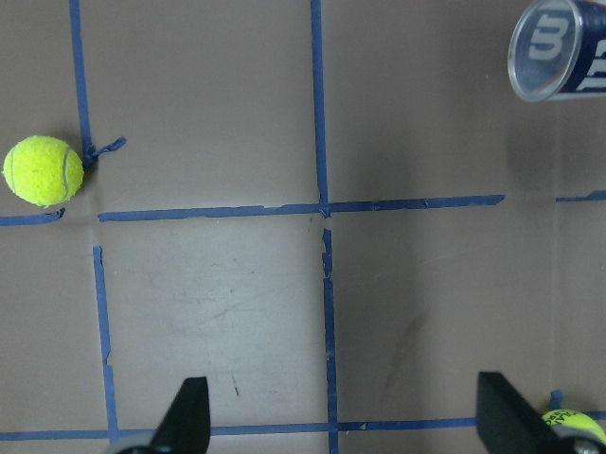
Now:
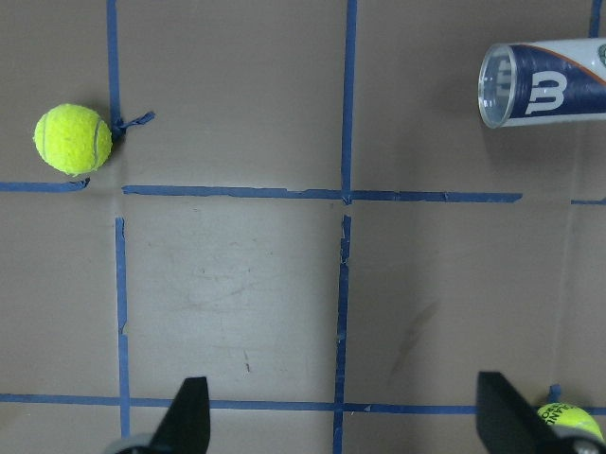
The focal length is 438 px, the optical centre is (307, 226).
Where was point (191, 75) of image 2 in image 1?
[160, 98]
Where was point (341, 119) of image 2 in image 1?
[313, 132]
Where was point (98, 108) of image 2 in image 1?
[67, 138]
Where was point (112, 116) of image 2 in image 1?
[83, 145]
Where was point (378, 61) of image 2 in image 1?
[346, 71]
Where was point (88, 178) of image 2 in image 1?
[63, 208]
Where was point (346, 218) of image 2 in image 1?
[325, 231]
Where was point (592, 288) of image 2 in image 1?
[586, 287]
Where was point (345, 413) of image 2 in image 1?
[339, 433]
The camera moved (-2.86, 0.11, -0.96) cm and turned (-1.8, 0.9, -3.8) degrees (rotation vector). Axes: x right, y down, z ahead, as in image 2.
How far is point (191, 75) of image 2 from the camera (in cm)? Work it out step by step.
In image 1: (160, 98)
Lens distortion: small
Corrected for the turn = (160, 98) rotated by (1.8, -0.9, 3.8) degrees = (160, 72)
Parallax in x = 160 - 191 = -31 px
Pixels from centre = 160 - 307 = -147 px
Depth = (focal length × move right - pixels from centre × move ahead) / parallax = (438 × (-2.86) - (-147) × (-0.96)) / (-31) = (-1252.68 - 141.12) / (-31) = -1393.8 / (-31) = 45.0 cm
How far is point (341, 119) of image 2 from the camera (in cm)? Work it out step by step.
In image 1: (313, 132)
Lens distortion: small
Corrected for the turn = (313, 132) rotated by (1.8, -0.9, 3.8) degrees = (313, 118)
Parallax in x = 313 - 341 = -28 px
Pixels from centre = 313 - 307 = 6 px
Depth = (focal length × move right - pixels from centre × move ahead) / parallax = (438 × (-2.86) - 6 × (-0.96)) / (-28) = (-1252.68 - (-5.76)) / (-28) = -1246.92 / (-28) = 44.5 cm
